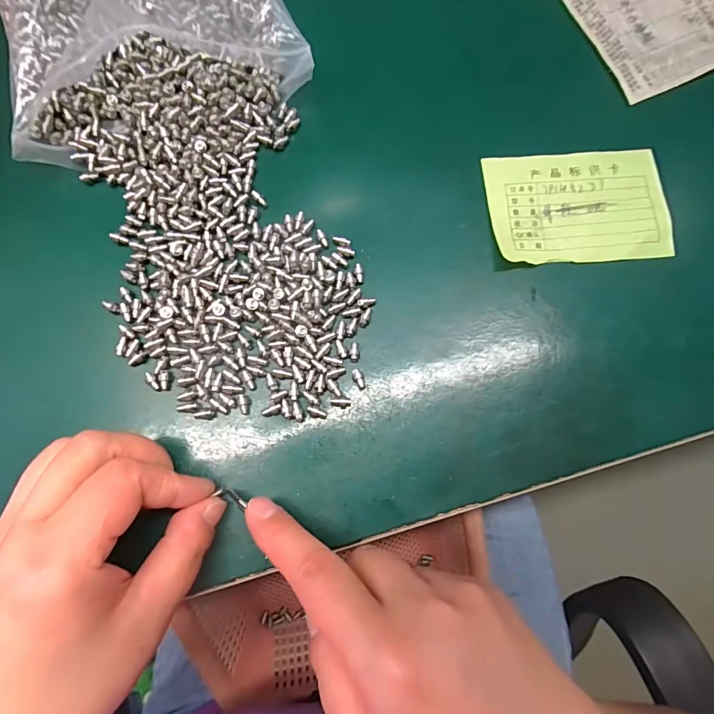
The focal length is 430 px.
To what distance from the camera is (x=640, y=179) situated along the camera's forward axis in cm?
24.0

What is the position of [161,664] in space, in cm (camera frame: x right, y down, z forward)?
(-17.1, 26.9, 37.5)

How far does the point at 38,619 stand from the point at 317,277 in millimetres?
175

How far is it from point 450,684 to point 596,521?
1.552 m

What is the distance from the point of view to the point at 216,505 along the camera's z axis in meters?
0.194

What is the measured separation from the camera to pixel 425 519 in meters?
0.205

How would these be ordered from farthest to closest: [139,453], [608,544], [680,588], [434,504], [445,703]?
[608,544], [680,588], [434,504], [139,453], [445,703]

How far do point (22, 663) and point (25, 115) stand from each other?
259 millimetres

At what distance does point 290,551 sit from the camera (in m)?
0.168

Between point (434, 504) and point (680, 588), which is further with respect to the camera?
point (680, 588)

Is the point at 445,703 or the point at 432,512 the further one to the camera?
the point at 432,512

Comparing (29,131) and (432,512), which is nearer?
(432,512)

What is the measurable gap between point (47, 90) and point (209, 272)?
0.137 metres

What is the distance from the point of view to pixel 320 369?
215 millimetres

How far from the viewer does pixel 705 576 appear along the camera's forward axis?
1.055 m

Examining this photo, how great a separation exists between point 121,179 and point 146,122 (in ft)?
0.112

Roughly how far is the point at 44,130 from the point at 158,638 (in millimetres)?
264

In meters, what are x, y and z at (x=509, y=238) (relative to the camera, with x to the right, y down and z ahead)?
(0.082, -0.064, 0.231)

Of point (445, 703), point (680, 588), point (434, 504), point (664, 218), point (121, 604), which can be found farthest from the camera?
point (680, 588)

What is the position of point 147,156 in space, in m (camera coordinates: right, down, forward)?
(-0.115, -0.109, 0.234)

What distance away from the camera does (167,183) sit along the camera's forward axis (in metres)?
0.233

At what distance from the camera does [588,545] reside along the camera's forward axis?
4.811 feet

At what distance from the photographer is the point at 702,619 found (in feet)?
3.535
